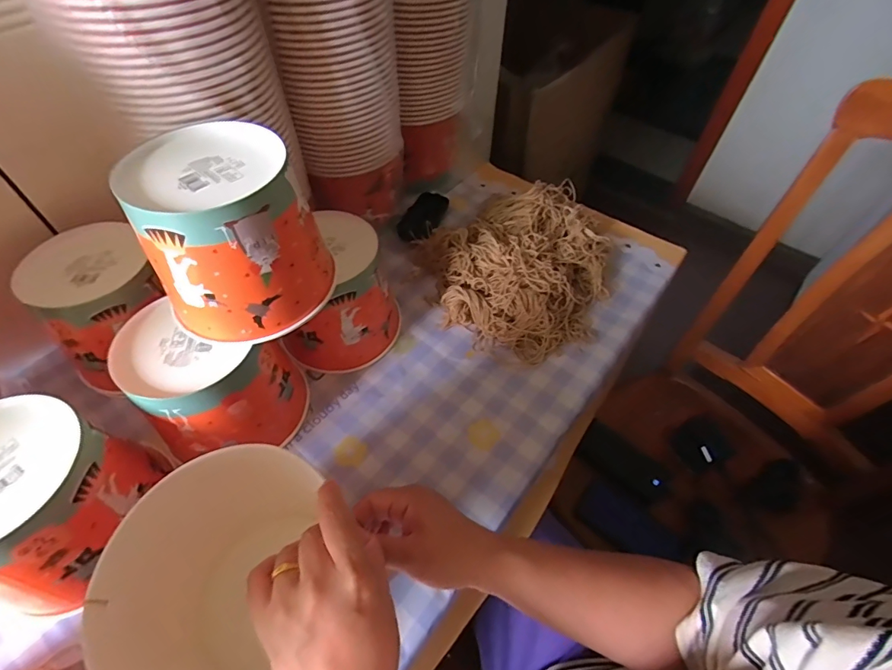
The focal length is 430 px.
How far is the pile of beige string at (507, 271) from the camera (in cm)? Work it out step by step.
Edges: (444, 323), (606, 236)
Physical size ≈ 26.6 cm
Apparent size = √((606 - 444)² + (323 - 236)²) = 184 px
Depth = focal length · physical size / apparent size = 430 · 26.6 / 184 = 62.2 cm
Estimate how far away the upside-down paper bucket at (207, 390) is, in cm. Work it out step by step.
Edges: (111, 379), (306, 379)
Physical size ≈ 20.6 cm
Apparent size = 306 - 111 = 195 px
Depth = focal length · physical size / apparent size = 430 · 20.6 / 195 = 45.4 cm
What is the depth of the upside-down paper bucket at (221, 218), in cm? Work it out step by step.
Edges: (180, 128), (284, 335)
Physical size ≈ 21.3 cm
Apparent size = √((284 - 180)² + (335 - 128)²) = 232 px
Depth = focal length · physical size / apparent size = 430 · 21.3 / 232 = 39.5 cm
